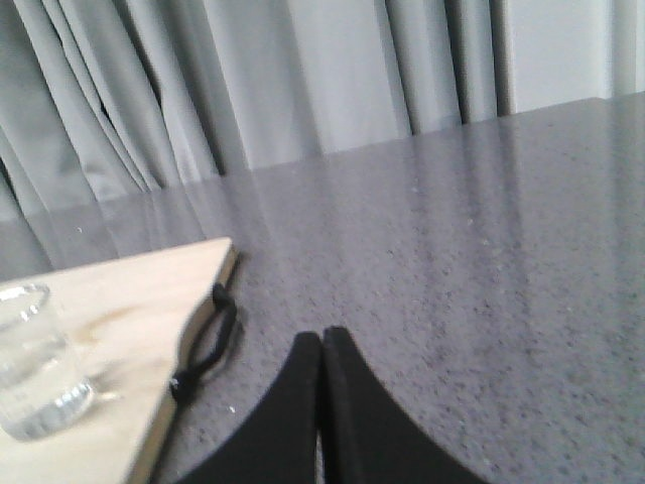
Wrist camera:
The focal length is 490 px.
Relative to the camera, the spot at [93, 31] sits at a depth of 66.5 cm.
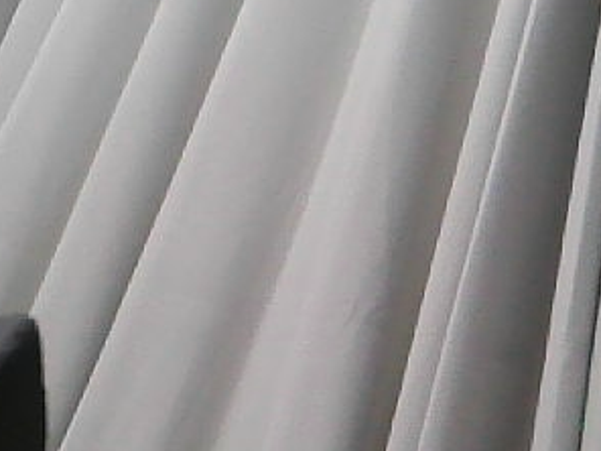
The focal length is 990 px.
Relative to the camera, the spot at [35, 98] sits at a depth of 118.3 cm.
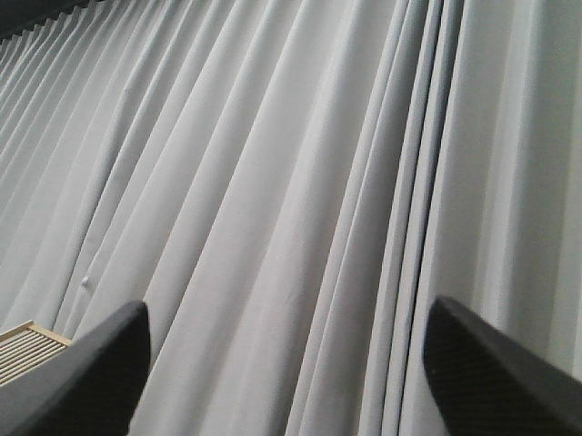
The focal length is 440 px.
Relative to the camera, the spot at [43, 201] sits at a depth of 162.2 cm.
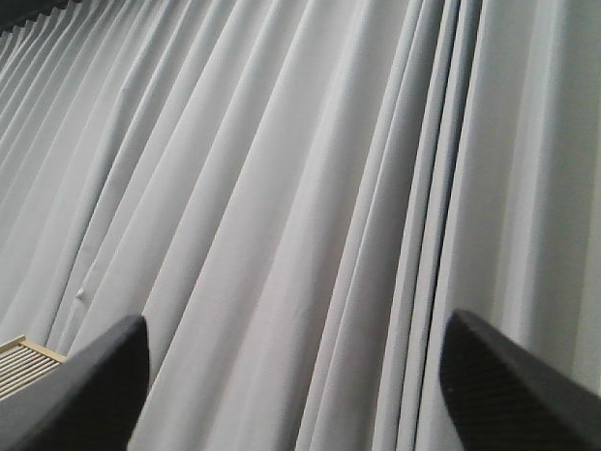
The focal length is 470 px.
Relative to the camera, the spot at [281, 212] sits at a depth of 96.1 cm.
